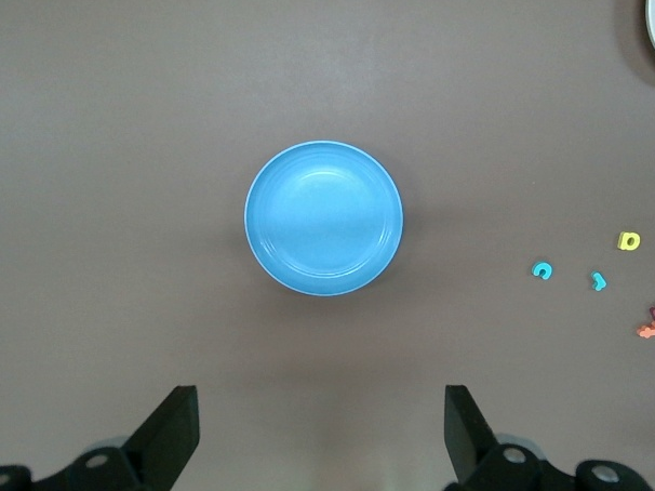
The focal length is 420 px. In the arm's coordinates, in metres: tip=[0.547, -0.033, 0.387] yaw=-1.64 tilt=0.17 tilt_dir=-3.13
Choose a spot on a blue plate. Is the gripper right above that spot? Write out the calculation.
Blue plate: pixel (323, 217)
Spot straight below the gripper: (336, 207)
Gap right in the image ≈ -0.017 m
Gap up in the image ≈ -0.012 m
Image right, in the arm's axes = (cos(yaw), sin(yaw)) = (cos(-1.64), sin(-1.64)) = (-0.069, -0.998)
Image up, in the arm's axes = (-sin(yaw), cos(yaw)) = (0.998, -0.069)
Move = gap right × image right + gap up × image up = -0.017 × (-0.069, -0.998) + (-0.012) × (0.998, -0.069) = (-0.011, 0.018) m
New position = tip + move = (0.547, -0.033) + (-0.011, 0.018) = (0.536, -0.015) m
Distance to move = √((-0.011)² + 0.018²) = 0.021 m
Lined up (within 0.02 m)? 0.021 ≥ 0.02, so no
